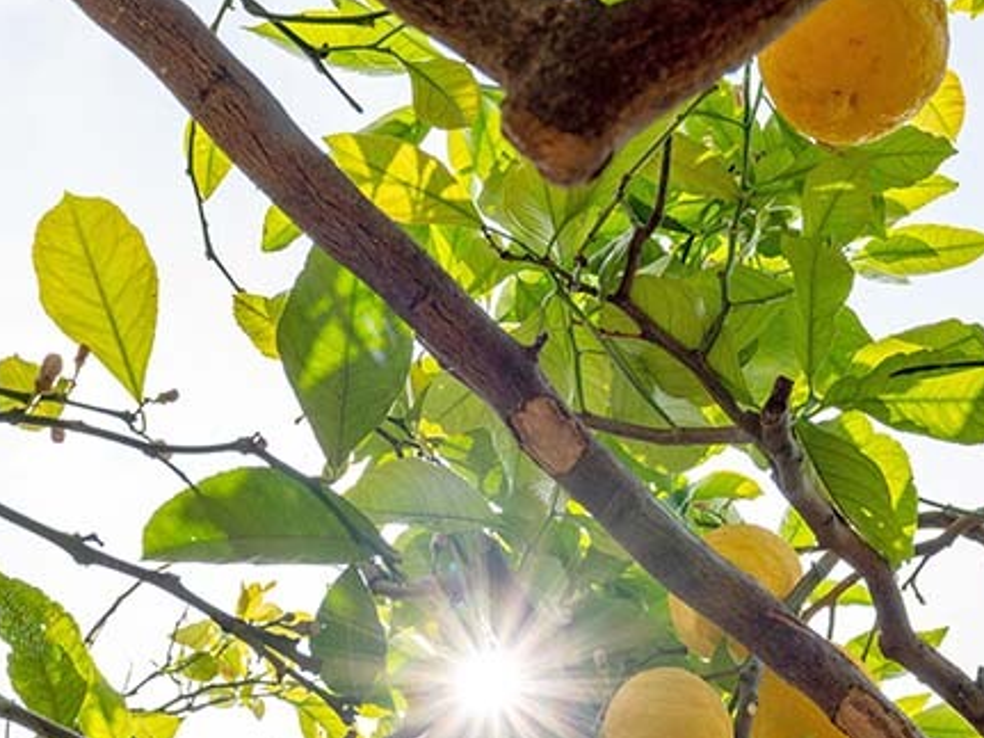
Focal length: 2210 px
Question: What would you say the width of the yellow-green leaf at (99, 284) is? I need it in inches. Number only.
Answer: 1.8

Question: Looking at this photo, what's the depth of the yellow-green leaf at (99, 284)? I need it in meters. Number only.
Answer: 0.845

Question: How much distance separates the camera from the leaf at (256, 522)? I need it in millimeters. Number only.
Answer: 885

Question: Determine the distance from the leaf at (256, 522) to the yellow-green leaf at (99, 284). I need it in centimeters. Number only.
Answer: 11.3

